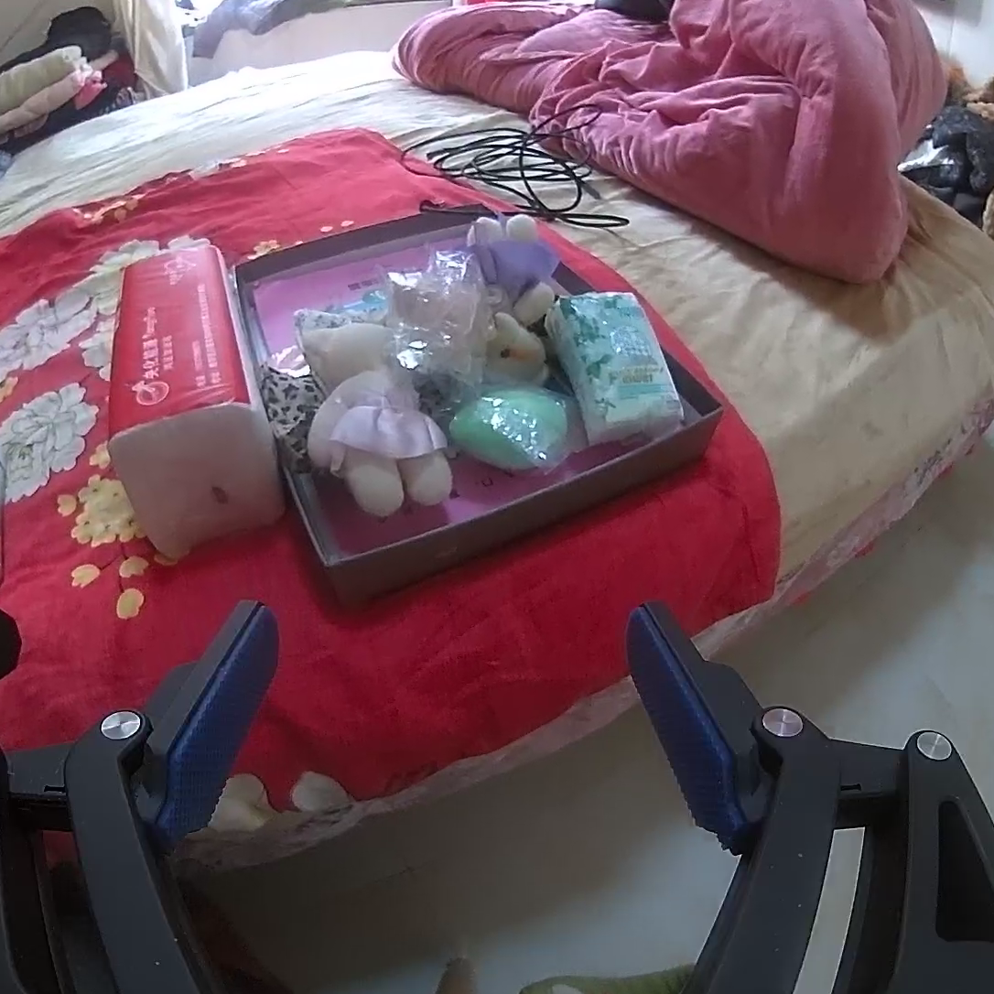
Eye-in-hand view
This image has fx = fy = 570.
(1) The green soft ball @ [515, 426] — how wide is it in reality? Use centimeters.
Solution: 4.3 centimeters, roughly.
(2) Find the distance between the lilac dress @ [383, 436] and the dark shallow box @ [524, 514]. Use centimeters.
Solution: About 7.4 centimeters, straight-line.
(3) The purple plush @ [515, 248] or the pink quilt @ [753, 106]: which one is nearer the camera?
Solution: Pretty sure it's the purple plush.
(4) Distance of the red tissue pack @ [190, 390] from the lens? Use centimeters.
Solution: 23.4 centimeters from the camera.
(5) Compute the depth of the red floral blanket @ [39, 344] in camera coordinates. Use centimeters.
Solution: I'd say 42.3 centimeters.
